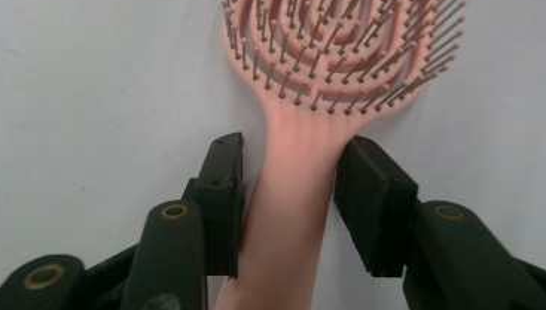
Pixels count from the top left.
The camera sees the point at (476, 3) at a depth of 12.3 centimeters.
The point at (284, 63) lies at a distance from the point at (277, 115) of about 1.4 centimeters.
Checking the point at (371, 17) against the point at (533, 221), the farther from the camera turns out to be the point at (533, 221).
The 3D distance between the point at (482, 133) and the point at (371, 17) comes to 6.1 centimeters.
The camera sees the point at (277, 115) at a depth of 8.9 centimeters.
